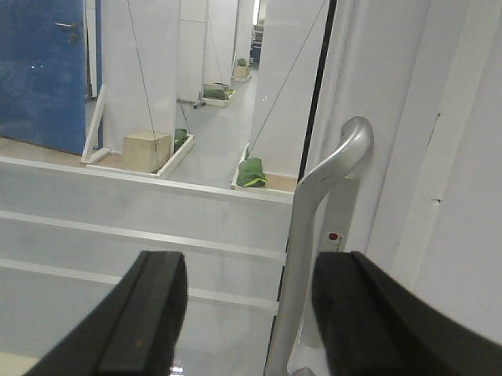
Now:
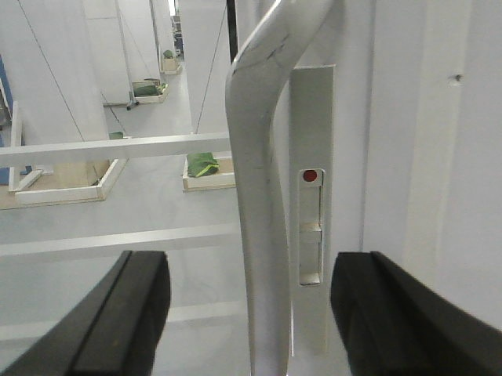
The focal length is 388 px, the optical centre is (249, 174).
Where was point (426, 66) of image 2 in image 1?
[417, 191]
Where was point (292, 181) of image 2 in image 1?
[322, 237]
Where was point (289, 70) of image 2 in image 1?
[331, 186]
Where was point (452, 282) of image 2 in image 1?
hidden
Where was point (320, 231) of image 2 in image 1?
hidden
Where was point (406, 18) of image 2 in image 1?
[409, 163]
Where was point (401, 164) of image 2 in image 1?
[391, 244]
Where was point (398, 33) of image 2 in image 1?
[403, 170]
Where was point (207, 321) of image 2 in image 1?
[248, 309]
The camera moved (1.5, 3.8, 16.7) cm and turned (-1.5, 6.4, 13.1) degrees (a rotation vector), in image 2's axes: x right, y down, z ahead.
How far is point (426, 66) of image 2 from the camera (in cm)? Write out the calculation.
Same point in image 1: (417, 191)
Lens distortion: small
Corrected for the turn = (417, 191) rotated by (1.5, -6.4, -13.1) degrees = (366, 148)
Parallax in y = 148 - 66 = 82 px
Pixels from centre = 148 - 174 = -26 px
Depth = (focal length × move down - pixels from centre × move ahead) / parallax = (388 × 3.8 - (-26) × 16.7) / 82 = (1474.4 - (-434.2)) / 82 = 1908.6 / 82 = 23.3 cm
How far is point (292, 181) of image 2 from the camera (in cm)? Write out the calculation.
Same point in image 1: (322, 237)
Lens distortion: small
Corrected for the turn = (322, 237) rotated by (1.5, -6.4, -13.1) degrees = (289, 213)
Parallax in y = 213 - 181 = 32 px
Pixels from centre = 213 - 174 = 39 px
Depth = (focal length × move down - pixels from centre × move ahead) / parallax = (388 × 3.8 - 39 × 16.7) / 32 = (1474.4 - 651.3) / 32 = 823.1 / 32 = 25.7 cm
